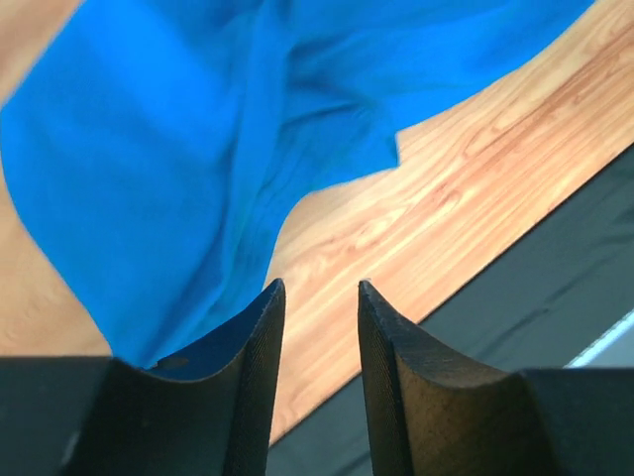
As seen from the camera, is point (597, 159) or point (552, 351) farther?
point (552, 351)

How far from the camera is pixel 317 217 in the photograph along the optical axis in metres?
0.230

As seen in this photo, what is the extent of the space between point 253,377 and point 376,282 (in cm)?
17.6

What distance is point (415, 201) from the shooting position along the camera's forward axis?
0.242 m

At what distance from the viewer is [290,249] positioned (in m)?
0.232

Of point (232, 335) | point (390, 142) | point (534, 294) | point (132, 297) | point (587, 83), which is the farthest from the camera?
point (534, 294)

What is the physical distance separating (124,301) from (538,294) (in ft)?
0.875

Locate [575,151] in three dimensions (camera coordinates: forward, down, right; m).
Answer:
(0.258, -0.061, 0.170)

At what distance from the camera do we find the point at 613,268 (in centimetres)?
28.6

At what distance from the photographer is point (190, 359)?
7.8cm

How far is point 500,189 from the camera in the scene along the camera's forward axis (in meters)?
0.253

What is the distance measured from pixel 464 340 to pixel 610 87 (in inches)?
7.67

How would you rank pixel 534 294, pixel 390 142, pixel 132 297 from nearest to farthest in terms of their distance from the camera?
pixel 132 297 → pixel 390 142 → pixel 534 294

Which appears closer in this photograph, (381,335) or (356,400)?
(381,335)

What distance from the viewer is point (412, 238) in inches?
9.75

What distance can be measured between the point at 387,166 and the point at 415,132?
0.027 m

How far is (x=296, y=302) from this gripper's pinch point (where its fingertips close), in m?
0.095

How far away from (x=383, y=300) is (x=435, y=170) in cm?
13.7

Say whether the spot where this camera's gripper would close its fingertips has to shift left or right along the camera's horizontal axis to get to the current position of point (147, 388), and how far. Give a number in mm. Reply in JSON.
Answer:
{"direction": "left", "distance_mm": 17}

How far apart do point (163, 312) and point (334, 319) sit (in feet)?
0.364

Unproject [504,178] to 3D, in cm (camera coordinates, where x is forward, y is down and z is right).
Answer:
(25.1, -4.1, 11.8)

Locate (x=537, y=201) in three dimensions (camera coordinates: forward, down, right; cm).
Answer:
(26.2, -2.7, 14.6)

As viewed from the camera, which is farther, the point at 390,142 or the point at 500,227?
the point at 500,227

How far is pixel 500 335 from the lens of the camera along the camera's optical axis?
0.915 feet

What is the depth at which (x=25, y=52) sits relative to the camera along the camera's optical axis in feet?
0.585

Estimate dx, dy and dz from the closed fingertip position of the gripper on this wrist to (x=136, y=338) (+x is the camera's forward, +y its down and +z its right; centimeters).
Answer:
(3.5, 2.6, -8.9)

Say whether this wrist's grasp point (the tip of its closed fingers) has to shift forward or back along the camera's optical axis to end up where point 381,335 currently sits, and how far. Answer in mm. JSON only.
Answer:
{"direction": "back", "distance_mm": 54}
